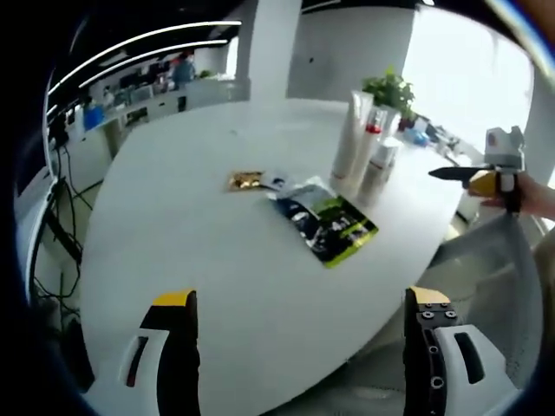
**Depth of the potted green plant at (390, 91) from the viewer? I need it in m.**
0.754 m

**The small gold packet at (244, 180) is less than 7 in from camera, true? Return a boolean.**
false

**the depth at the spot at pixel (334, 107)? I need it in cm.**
102.5 cm

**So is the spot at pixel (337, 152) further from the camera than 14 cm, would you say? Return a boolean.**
true

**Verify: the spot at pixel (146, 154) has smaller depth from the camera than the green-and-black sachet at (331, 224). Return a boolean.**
false

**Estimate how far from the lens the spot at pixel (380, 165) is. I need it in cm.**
26.2 cm

